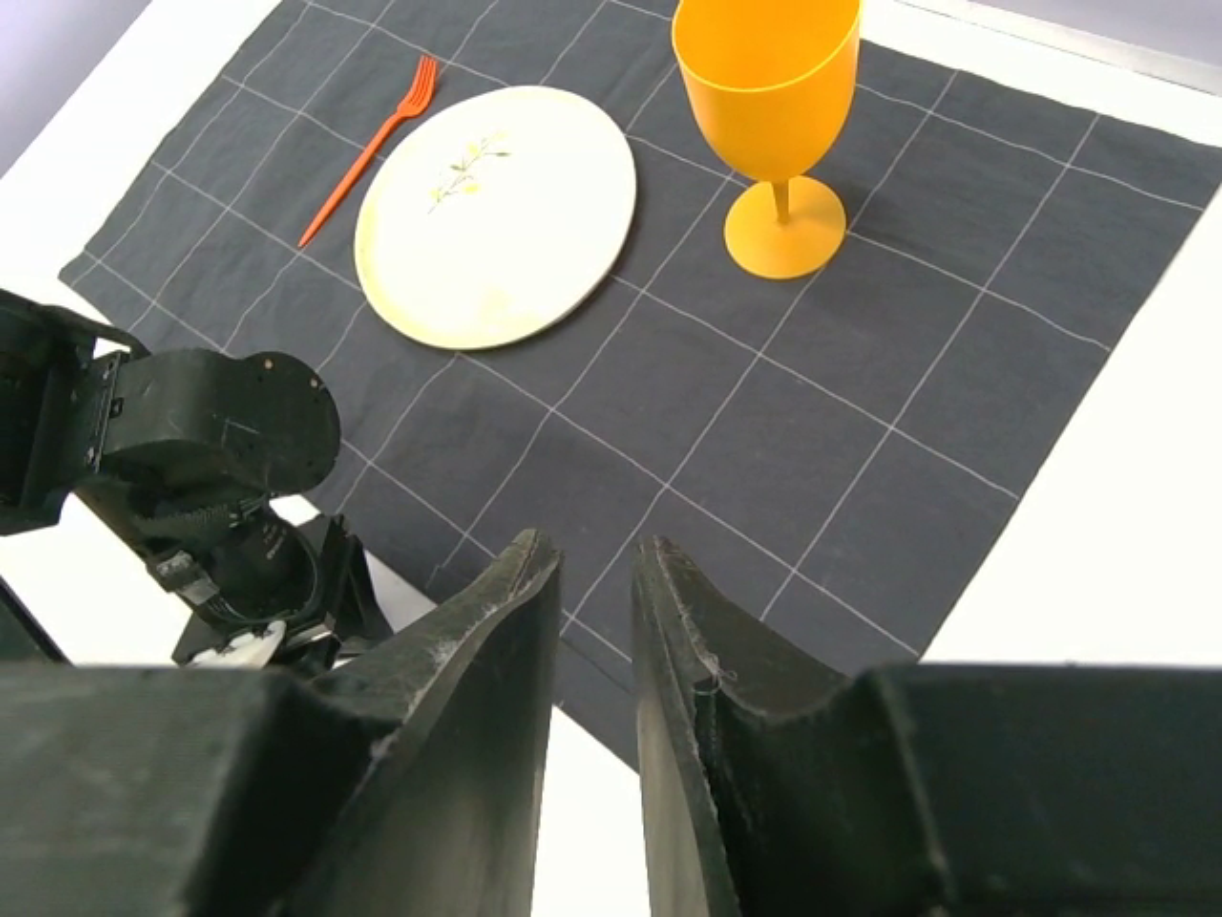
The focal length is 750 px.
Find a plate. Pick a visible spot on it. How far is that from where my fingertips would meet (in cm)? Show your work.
Where the fingertips would meet: at (593, 547), depth ≈ 14.9 cm
Plate: at (493, 220), depth ≈ 52.6 cm
Forward = object depth - fingertip depth = 52.6 - 14.9 = 37.7 cm
Right of the fingertips ≈ -7.7 cm
Down from the fingertips ≈ -18.2 cm
Distance = sqrt(forward^2 + right^2 + down^2) = sqrt(37.7^2 + (-7.7)^2 + (-18.2)^2) = 42.6 cm
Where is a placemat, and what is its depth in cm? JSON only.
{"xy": [837, 434], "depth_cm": 42.5}
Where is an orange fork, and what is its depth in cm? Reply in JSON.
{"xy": [413, 104], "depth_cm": 58.5}
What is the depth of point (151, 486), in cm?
28.9
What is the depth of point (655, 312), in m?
0.48
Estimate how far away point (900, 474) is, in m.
0.41
